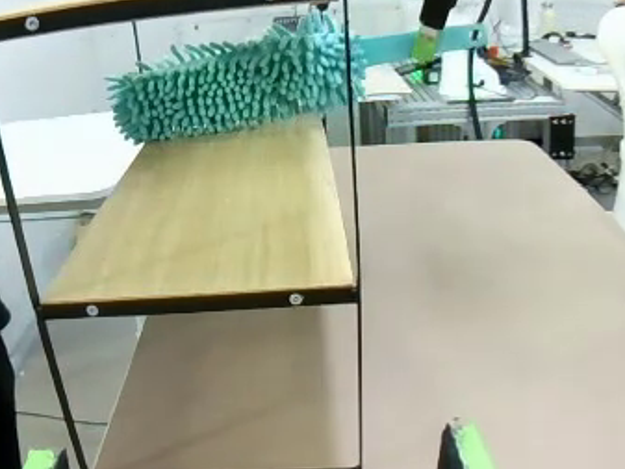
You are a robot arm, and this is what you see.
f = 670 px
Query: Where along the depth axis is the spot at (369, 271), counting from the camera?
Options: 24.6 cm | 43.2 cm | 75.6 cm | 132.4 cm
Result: 75.6 cm
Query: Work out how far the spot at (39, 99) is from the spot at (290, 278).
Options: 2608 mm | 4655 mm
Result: 2608 mm
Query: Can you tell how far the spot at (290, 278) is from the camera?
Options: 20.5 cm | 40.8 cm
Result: 40.8 cm
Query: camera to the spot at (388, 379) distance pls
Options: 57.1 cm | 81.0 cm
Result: 57.1 cm
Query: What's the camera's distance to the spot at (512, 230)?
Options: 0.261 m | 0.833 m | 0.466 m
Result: 0.833 m
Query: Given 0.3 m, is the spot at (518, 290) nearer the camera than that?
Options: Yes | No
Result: No
